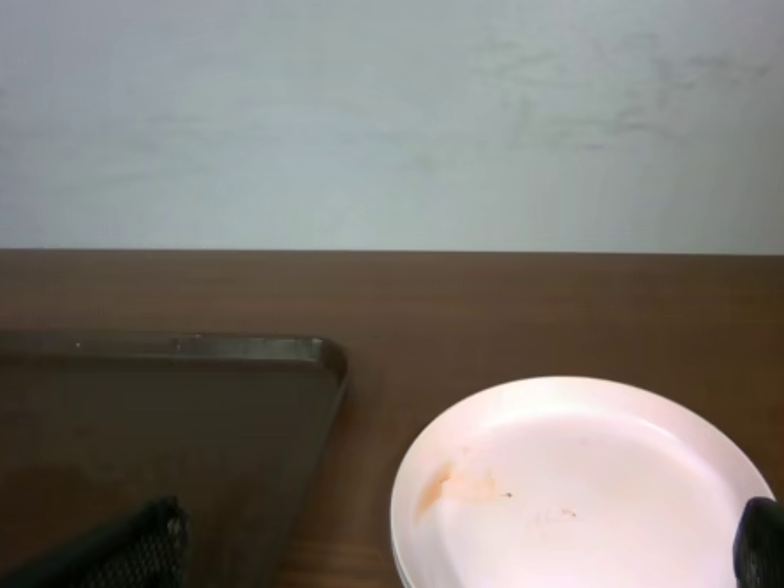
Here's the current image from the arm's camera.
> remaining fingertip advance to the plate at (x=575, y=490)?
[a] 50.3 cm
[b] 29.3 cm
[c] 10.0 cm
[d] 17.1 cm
[d]
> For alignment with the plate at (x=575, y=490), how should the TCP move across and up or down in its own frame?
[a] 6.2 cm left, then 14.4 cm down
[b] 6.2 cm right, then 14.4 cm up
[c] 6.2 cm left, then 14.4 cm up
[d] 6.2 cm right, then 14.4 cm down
[d]
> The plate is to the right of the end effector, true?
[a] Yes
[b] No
[a]
